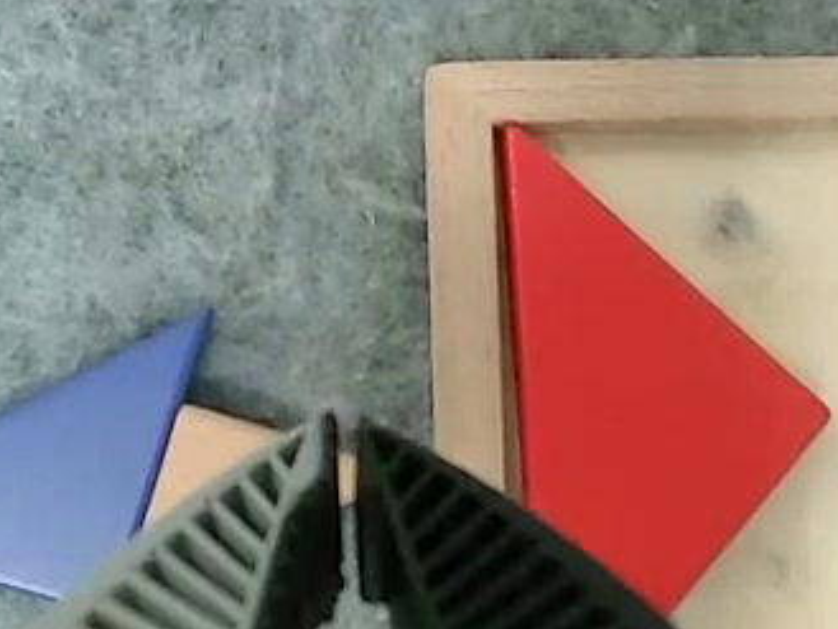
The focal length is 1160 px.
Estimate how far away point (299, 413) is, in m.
0.164
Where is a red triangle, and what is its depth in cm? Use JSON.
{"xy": [630, 373], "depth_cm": 15.9}
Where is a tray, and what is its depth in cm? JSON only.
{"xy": [462, 332], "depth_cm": 16.0}
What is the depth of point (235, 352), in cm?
16.4
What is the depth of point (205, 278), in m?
0.163
